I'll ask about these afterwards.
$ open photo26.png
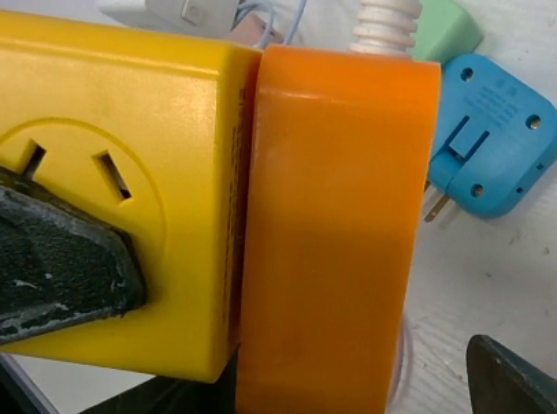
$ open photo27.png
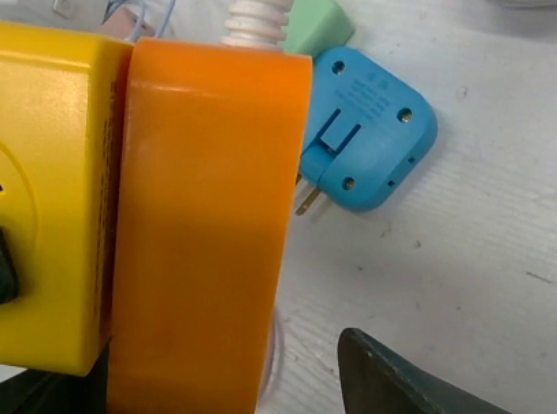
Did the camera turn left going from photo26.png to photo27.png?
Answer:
No
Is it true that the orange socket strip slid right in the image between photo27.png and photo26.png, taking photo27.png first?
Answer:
Yes
